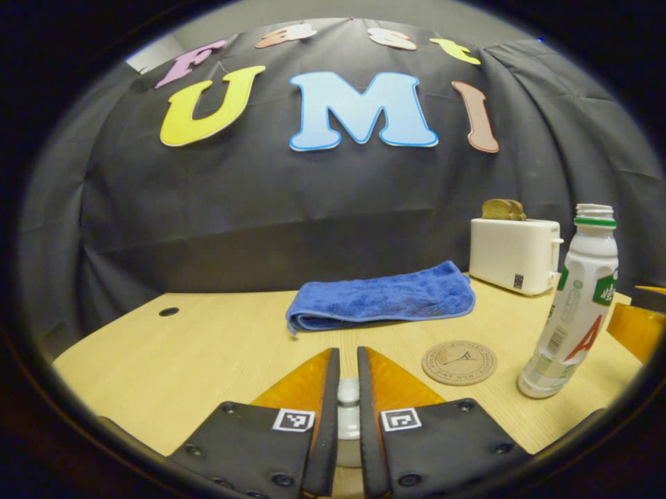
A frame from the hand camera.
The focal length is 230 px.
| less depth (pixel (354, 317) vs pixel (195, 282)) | pixel (354, 317) |
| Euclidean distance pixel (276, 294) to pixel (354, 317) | 10.5 inches |
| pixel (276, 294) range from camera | 21.0 inches |
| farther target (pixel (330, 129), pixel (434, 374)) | pixel (330, 129) |
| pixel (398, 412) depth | 2.3 inches |
